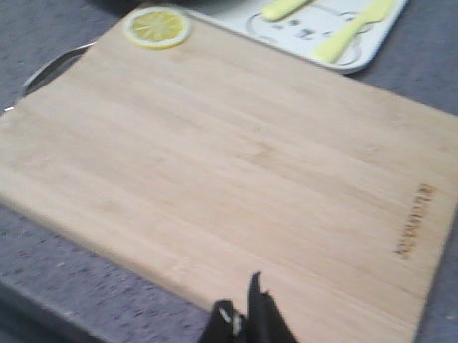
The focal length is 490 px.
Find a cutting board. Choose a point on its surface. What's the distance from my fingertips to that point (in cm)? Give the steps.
Where the fingertips would meet: at (248, 336), depth ≈ 11.7 cm
Cutting board: at (215, 159), depth ≈ 35.9 cm
Forward = object depth − fingertip depth = 35.9 − 11.7 = 24.2 cm
Right of the fingertips ≈ -1.8 cm
Down from the fingertips ≈ -6.3 cm
Total distance = √(forward² + right² + down²) = √(24.2² + (-1.8)² + (-6.3)²) = 25.1 cm
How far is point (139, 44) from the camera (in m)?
0.428
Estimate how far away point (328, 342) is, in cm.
28.3
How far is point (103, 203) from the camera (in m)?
0.330
